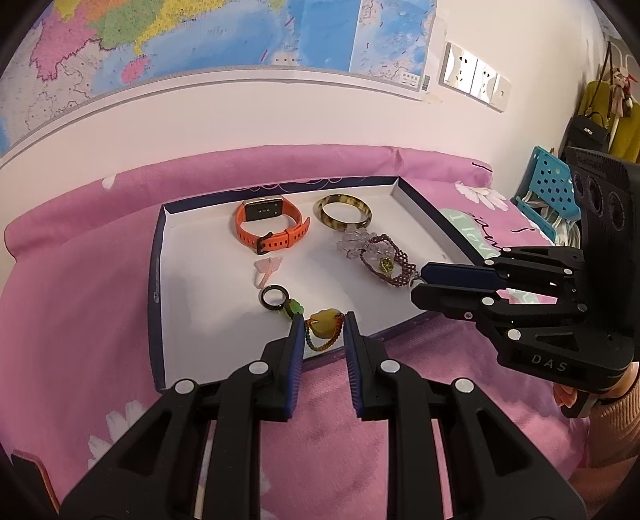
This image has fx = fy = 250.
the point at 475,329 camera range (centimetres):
19.3
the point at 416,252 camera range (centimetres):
25.4
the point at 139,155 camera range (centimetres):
23.0
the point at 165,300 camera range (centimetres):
16.8
